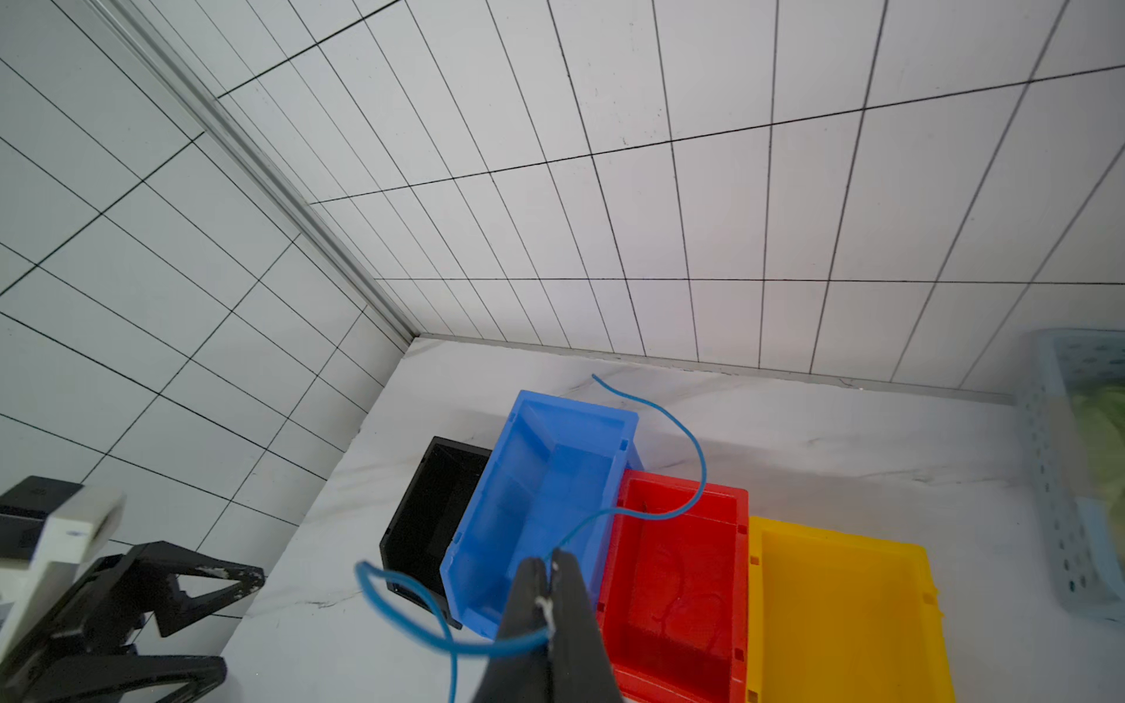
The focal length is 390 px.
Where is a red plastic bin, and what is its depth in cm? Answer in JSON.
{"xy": [674, 582], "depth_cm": 41.1}
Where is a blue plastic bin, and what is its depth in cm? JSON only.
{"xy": [564, 452], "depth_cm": 54.5}
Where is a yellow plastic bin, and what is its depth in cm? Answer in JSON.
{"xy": [845, 640], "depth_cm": 34.0}
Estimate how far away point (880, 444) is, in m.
0.412
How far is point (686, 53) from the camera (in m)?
0.295
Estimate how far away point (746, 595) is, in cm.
32.1
